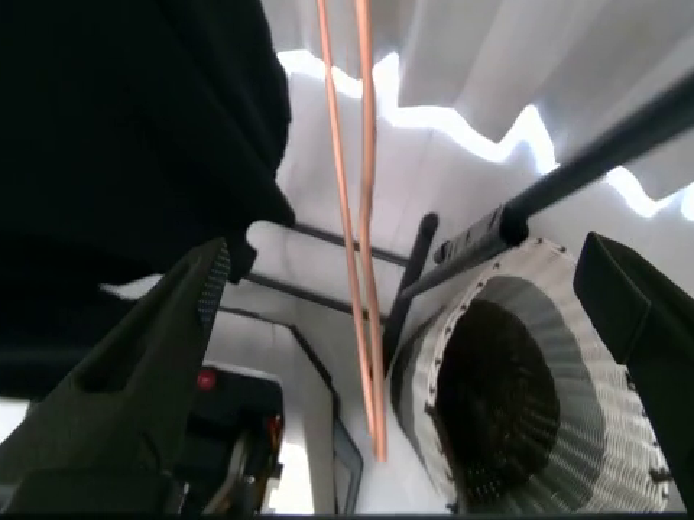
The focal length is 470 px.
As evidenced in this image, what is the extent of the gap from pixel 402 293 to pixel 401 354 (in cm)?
13.5

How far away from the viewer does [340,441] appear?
1069mm

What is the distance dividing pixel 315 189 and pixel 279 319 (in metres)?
0.317

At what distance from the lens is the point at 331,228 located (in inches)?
44.08

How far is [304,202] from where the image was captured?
43.79 inches

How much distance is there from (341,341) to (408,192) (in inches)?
15.57

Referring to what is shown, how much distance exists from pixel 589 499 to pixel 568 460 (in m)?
0.081

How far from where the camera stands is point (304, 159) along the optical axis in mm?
1117

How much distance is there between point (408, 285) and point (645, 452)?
1.922 ft

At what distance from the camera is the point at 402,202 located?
1148 mm

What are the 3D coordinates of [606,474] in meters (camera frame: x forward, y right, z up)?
(0.698, 0.401, -0.332)

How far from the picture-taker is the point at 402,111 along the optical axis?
116.2 centimetres

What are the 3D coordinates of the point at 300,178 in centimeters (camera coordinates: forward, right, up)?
(111.2, -11.0, 19.2)

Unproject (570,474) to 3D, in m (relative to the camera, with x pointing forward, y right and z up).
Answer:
(0.777, 0.382, -0.368)

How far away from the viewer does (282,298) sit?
1.101m

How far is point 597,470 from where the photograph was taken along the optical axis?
72.9 cm

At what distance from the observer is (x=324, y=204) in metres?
1.117
